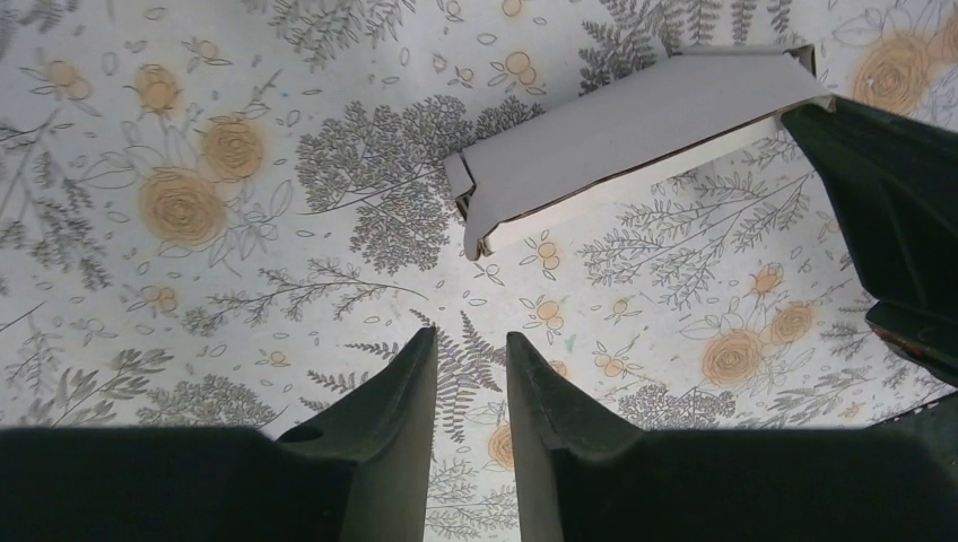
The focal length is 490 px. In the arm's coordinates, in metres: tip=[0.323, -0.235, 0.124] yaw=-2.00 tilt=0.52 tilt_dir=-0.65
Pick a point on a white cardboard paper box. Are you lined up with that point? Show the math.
White cardboard paper box: pixel (680, 113)
Spot straight below the gripper: (449, 233)
Error right in the picture ≈ 0.076 m
Error up in the picture ≈ 0.065 m
Picture right, in the arm's axes = (cos(yaw), sin(yaw)) = (cos(-2.00), sin(-2.00)) = (-0.416, -0.909)
Picture up, in the arm's axes = (-sin(yaw), cos(yaw)) = (0.909, -0.416)
Move = error right × picture right + error up × picture up = 0.076 × (-0.416, -0.909) + 0.065 × (0.909, -0.416) = (0.027, -0.096) m
Target = tip + move = (0.323, -0.235) + (0.027, -0.096) = (0.350, -0.331) m
Length of the move = √(0.027² + (-0.096)²) = 0.100 m
Lined up (within 0.02 m)? 0.100 ≥ 0.02, so no
